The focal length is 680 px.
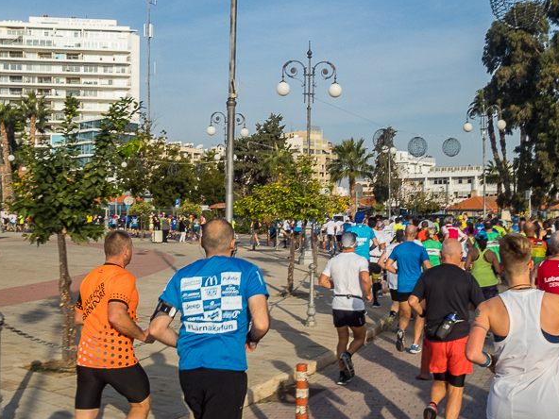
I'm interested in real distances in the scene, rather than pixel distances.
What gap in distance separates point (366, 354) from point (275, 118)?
2478 inches

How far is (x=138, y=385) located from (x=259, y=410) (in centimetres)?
290

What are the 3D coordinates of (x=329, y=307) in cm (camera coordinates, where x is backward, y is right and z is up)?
(-1547, 113, -222)

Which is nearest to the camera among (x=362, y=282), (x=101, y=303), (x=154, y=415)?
(x=101, y=303)

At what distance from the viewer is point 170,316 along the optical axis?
165 inches

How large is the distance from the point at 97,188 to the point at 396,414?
4.34 metres

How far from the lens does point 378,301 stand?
16578 millimetres

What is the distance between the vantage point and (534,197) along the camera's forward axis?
4285cm

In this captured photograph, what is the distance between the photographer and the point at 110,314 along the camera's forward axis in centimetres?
476

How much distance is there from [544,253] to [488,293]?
3.84 metres

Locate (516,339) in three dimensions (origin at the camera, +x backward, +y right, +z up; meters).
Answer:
(-3.77, 1.31, -0.72)

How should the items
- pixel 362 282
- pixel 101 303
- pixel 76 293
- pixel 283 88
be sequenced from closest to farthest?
pixel 101 303, pixel 362 282, pixel 76 293, pixel 283 88

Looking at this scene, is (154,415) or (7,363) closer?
(154,415)

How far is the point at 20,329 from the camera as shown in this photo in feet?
36.4

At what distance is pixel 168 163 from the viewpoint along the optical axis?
146ft

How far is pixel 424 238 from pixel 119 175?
718 cm

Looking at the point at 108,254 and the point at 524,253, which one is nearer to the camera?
the point at 524,253

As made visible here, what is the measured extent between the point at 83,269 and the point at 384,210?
5188cm

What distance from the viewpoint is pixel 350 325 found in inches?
340

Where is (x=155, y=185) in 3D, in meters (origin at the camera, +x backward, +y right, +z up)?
(-44.72, -8.08, 1.57)

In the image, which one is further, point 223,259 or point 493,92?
point 493,92

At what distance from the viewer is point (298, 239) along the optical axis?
34706mm

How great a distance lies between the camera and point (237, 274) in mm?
4093
